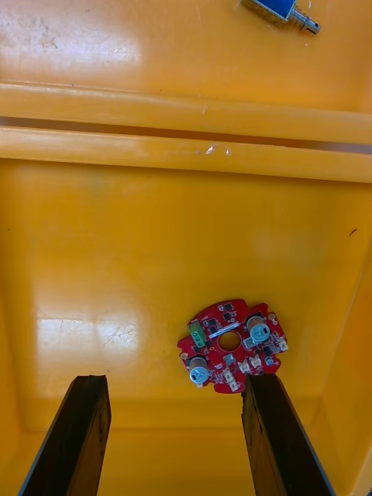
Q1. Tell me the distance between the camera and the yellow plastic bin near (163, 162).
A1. 6.0 inches

